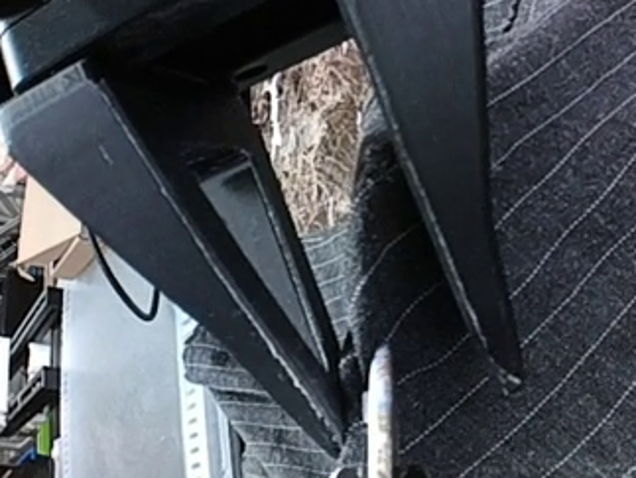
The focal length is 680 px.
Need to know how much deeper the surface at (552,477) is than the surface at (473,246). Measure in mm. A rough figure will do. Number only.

24

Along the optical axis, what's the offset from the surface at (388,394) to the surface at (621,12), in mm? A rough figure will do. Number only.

56

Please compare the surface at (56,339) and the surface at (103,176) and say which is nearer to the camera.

surface at (103,176)

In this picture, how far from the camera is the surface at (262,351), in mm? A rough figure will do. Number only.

106

